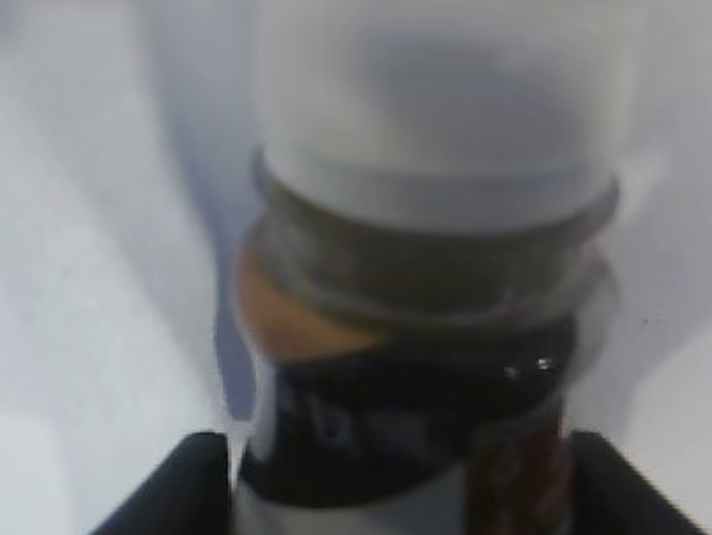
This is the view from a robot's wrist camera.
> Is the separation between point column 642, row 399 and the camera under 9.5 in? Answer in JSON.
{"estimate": true}
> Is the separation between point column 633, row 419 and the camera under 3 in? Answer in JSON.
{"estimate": false}
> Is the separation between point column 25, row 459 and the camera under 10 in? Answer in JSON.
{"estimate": true}
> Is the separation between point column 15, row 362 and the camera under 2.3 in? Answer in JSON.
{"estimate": false}
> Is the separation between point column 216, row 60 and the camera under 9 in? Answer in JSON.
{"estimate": true}
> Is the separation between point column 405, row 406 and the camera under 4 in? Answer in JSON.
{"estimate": true}
